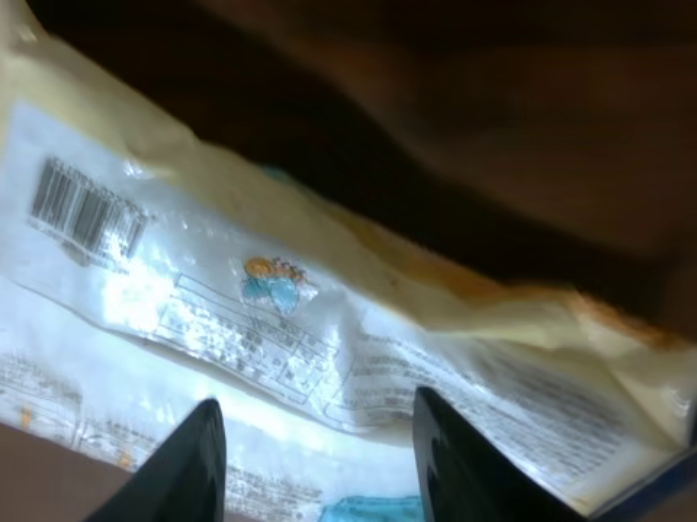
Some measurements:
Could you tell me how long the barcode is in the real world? 0.031 metres
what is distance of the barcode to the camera 0.135 metres
